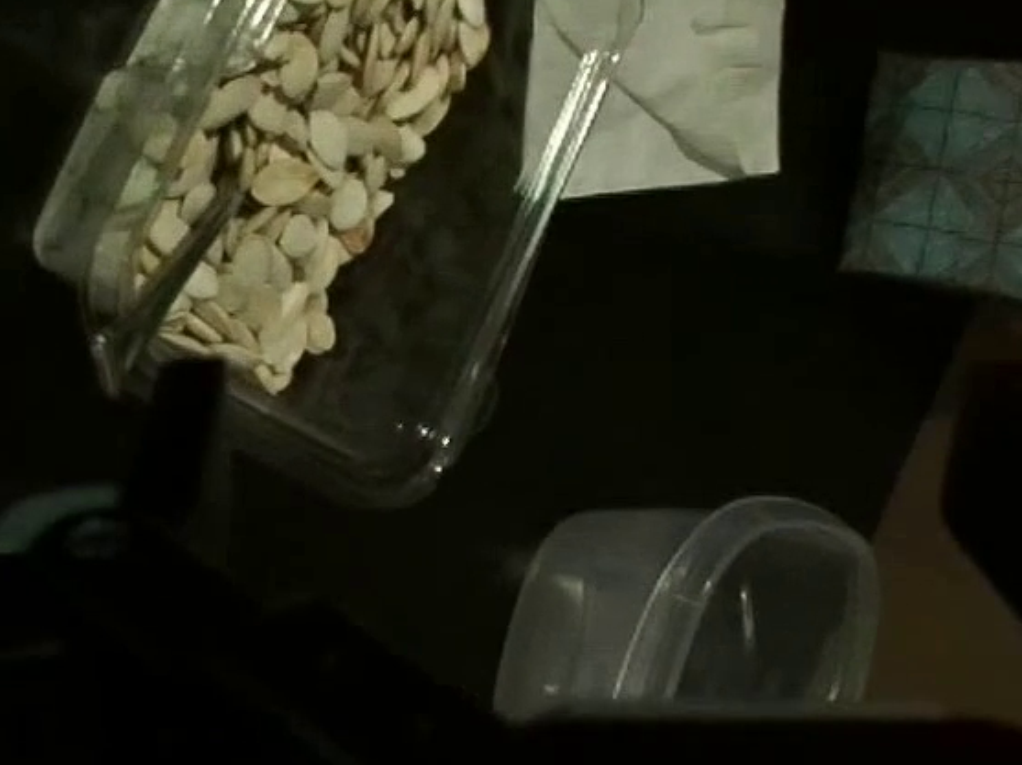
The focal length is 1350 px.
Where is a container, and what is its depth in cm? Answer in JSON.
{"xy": [690, 609], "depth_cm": 44.7}
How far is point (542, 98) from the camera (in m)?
0.418
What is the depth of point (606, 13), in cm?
42.6
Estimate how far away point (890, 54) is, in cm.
64.4
